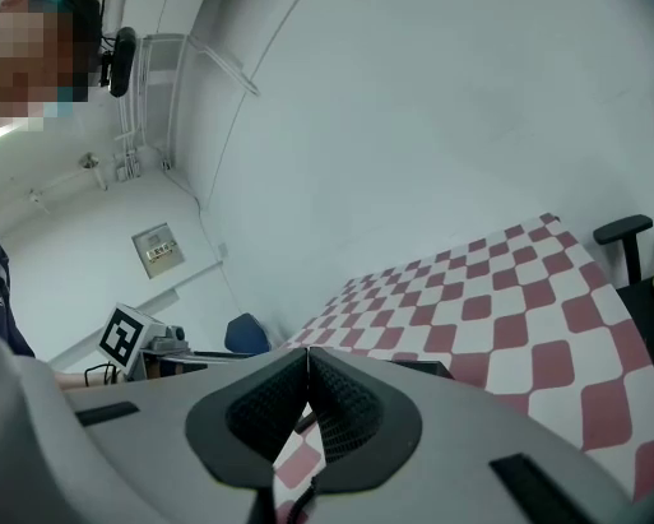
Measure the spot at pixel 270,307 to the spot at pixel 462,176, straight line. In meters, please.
1.99
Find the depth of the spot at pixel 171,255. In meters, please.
1.83
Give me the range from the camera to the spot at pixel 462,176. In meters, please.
0.58
